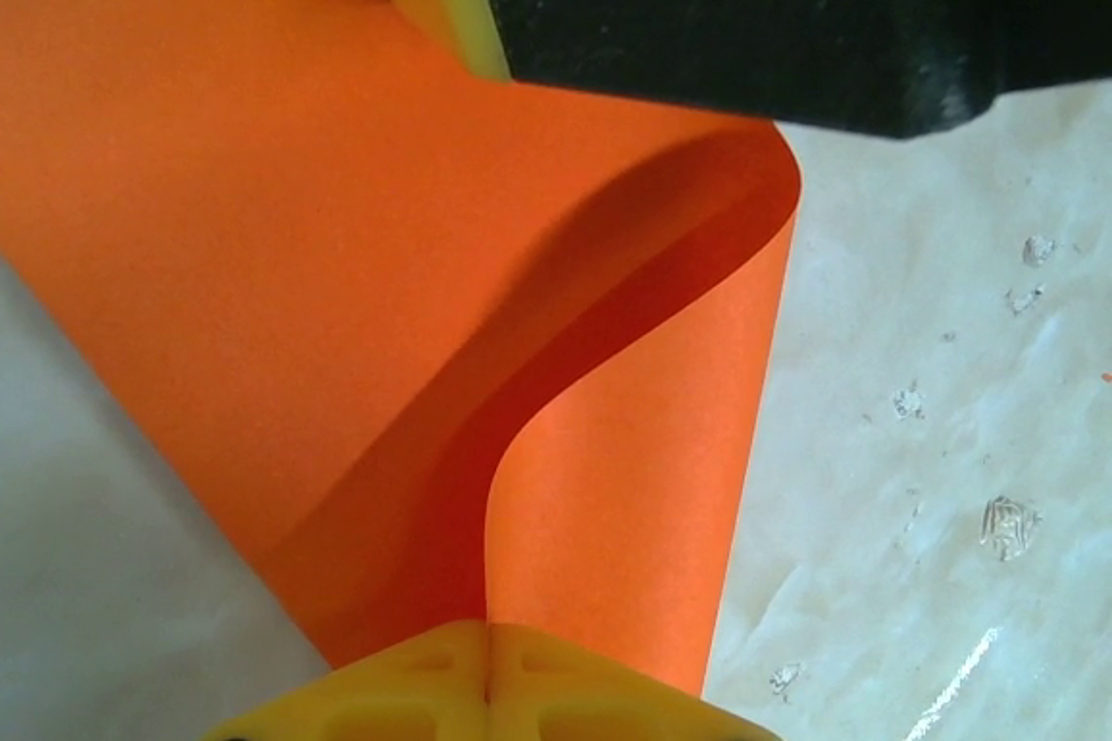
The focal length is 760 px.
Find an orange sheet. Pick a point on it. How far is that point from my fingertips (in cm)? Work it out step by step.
Where the fingertips would meet: pixel (490, 662), depth ≈ 9.4 cm
Orange sheet: pixel (331, 255), depth ≈ 9.5 cm
Ahead = object depth - fingertip depth = 9.5 - 9.4 = 0.1 cm
Right of the fingertips ≈ -2.0 cm
Down from the fingertips ≈ -5.1 cm
Straight-line distance = √(ahead² + right² + down²) = √(0.1² + (-2.0)² + (-5.1)²) = 5.5 cm
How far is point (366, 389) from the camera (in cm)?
9.9
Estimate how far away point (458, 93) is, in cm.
9.9
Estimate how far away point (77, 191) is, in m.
0.08
